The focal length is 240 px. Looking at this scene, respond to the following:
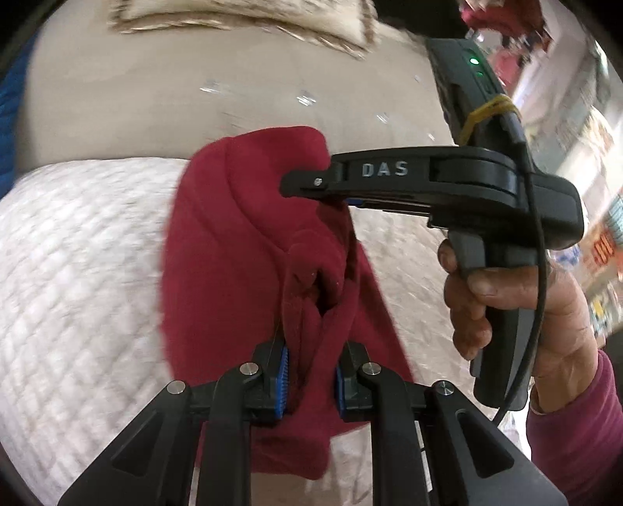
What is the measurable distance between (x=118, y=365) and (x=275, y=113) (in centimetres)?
40.9

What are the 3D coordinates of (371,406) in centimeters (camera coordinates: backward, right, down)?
(-6.7, 2.0, 4.8)

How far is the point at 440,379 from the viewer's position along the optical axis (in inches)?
9.83

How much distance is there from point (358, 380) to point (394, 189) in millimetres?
72

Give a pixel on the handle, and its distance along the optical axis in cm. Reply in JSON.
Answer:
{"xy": [502, 323], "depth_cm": 9.1}

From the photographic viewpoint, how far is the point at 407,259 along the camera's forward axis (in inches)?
14.87

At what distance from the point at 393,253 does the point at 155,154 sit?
446mm

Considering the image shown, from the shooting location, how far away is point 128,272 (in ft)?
0.637

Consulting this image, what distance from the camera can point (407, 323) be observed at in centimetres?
29.0

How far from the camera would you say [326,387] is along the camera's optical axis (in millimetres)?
99

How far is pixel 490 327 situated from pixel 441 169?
0.285ft

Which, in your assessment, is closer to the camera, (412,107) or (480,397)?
(480,397)

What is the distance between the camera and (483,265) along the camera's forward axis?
9.4cm

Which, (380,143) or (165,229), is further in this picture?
(380,143)

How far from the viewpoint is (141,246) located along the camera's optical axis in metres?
0.216

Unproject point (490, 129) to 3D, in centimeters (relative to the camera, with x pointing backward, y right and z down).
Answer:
(-7.1, 7.9, -5.8)

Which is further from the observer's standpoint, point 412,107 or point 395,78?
point 412,107

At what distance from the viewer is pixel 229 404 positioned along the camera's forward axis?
60mm
